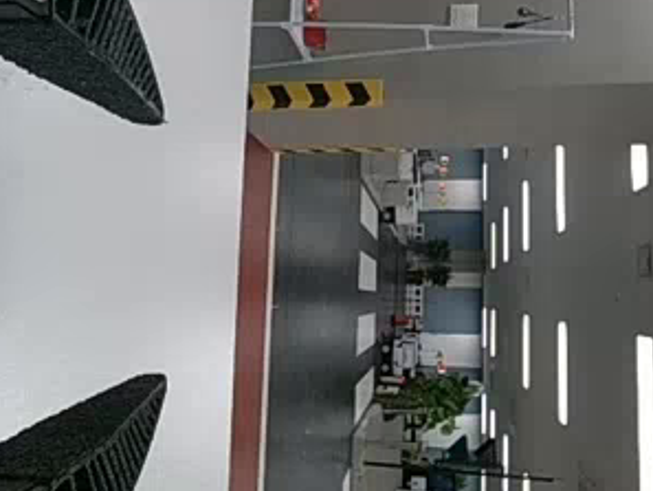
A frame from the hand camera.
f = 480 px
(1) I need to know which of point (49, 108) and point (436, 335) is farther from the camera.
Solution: point (436, 335)
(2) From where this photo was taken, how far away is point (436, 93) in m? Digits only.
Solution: 2.1
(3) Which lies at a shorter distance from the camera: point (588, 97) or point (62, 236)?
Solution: point (62, 236)
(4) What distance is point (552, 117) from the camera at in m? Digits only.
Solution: 2.3
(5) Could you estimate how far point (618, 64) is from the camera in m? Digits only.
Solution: 1.9
